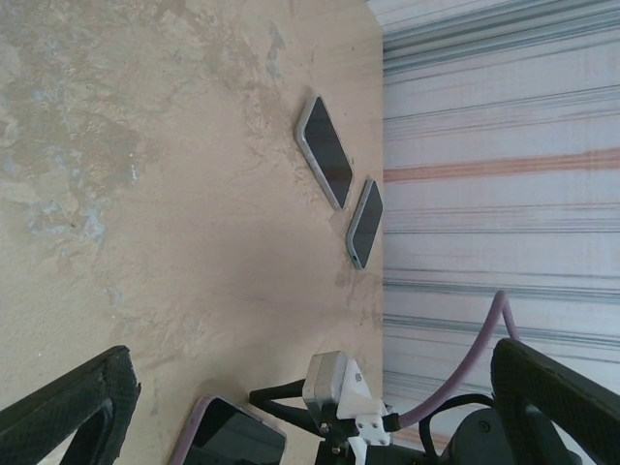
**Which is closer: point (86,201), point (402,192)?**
point (86,201)

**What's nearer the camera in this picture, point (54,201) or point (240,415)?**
point (54,201)

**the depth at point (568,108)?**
64.1 centimeters

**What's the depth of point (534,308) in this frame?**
65.9 centimeters

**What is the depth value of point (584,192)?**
62.8 centimeters

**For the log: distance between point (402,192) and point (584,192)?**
30.7 centimeters

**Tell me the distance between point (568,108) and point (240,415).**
70.1 centimeters

